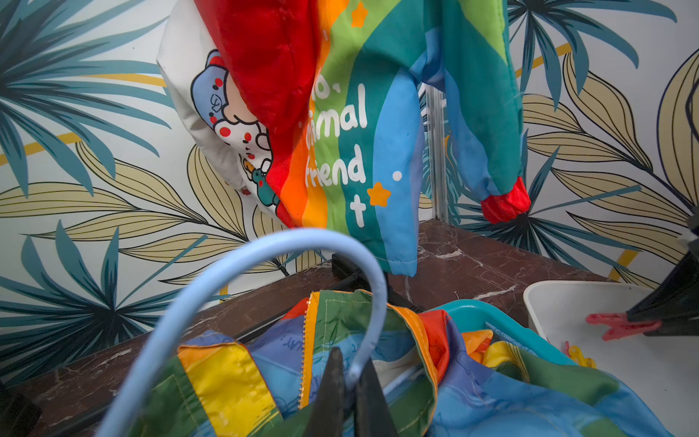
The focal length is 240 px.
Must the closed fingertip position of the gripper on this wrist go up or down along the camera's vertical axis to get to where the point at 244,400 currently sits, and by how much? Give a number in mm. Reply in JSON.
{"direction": "down", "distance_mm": 69}

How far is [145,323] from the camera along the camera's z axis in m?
0.540

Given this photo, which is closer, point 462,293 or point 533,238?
point 462,293

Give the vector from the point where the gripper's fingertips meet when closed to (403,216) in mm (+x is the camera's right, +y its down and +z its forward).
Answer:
(58, -52, 163)

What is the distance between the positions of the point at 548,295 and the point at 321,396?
1.330 feet

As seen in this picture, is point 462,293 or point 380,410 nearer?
point 380,410

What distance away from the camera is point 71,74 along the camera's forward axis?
42.3 centimetres

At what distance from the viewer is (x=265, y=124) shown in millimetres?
324

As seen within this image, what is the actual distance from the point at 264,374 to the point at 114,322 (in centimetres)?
53.7

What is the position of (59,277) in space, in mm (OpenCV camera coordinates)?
(-552, 106, 465)

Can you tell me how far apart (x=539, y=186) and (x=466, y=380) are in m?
0.553

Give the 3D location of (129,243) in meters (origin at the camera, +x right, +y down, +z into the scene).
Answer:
(-0.451, 0.049, 0.502)

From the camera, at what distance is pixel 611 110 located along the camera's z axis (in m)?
0.418

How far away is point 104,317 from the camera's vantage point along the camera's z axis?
50.6cm

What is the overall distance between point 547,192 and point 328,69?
55.8 cm

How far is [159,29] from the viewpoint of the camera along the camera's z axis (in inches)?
18.18

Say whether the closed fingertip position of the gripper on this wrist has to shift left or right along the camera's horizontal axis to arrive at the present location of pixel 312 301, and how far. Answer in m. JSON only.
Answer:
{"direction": "left", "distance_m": 0.035}

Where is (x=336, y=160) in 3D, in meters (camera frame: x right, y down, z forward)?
(-0.014, -0.061, 0.278)

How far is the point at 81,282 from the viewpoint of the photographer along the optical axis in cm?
48.0

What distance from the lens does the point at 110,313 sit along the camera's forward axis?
0.510 meters

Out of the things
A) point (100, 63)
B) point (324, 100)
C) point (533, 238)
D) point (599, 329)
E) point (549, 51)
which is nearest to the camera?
point (324, 100)

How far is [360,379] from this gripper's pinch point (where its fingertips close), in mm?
20

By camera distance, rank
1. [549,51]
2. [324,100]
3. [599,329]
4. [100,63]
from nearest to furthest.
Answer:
[324,100]
[599,329]
[100,63]
[549,51]

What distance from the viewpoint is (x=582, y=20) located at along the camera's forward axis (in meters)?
0.420

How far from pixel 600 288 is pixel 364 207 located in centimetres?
34.3

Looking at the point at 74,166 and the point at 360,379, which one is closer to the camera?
the point at 360,379

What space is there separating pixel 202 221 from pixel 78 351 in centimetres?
33.7
